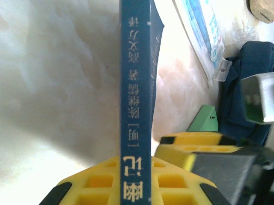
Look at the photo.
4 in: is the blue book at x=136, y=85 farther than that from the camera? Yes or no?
No.
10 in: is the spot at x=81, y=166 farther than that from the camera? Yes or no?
No.
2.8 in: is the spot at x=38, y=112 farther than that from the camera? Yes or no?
Yes.
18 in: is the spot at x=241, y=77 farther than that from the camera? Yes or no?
No.
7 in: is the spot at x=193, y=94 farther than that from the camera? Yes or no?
Yes.
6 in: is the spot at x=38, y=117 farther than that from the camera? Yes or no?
No.
